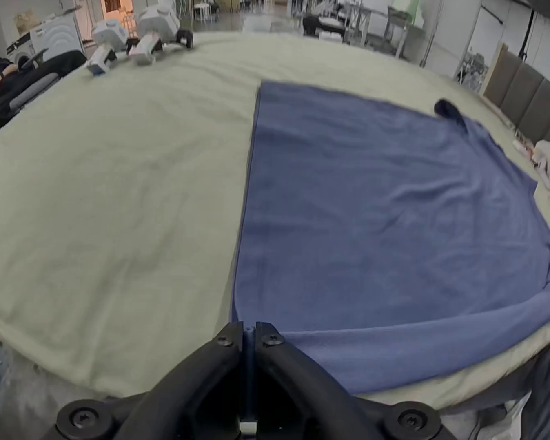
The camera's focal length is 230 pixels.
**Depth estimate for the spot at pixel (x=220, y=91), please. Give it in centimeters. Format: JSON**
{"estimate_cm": 35.3}

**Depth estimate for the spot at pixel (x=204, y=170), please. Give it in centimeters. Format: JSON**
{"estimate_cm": 23.1}

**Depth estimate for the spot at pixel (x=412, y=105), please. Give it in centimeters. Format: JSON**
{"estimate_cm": 44.2}

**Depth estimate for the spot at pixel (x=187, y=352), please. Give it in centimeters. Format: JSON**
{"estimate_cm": 13.1}

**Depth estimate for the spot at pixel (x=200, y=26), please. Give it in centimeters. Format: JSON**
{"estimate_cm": 332.5}

